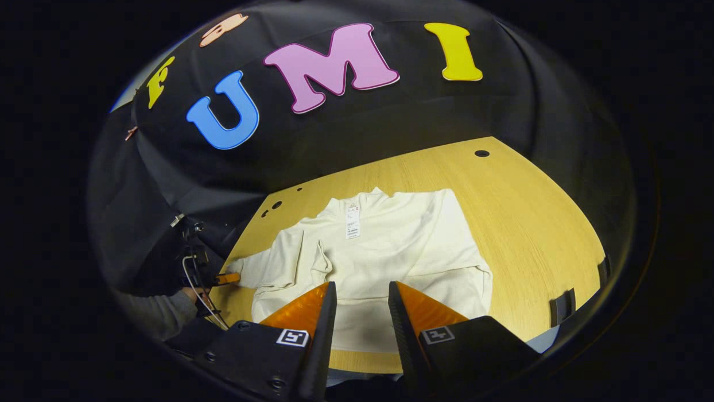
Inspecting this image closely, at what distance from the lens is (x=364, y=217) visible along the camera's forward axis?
47.9 cm

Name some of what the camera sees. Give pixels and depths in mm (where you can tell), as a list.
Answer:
- cream sweatshirt (388, 252): 352 mm
- wooden table (532, 223)

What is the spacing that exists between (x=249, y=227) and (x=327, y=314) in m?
0.75

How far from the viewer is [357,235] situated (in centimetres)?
43.4

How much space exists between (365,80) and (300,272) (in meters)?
0.64

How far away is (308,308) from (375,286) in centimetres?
21.1

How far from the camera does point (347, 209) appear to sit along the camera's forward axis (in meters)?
0.53

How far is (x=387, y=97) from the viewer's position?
50.9cm

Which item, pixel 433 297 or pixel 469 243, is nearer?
pixel 433 297

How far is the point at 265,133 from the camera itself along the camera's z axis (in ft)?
1.87

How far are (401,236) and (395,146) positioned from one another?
1.441 ft

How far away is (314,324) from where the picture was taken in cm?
8.5

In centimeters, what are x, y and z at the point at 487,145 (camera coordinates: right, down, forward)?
(50.8, -25.1, 54.9)

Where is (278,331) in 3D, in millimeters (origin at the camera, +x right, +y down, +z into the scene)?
(-42, 78, 66)

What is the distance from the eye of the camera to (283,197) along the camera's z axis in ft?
2.62

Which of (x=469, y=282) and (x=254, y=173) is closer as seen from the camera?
(x=469, y=282)

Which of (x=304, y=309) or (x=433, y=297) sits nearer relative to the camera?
(x=304, y=309)

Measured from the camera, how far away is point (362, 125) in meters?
0.59
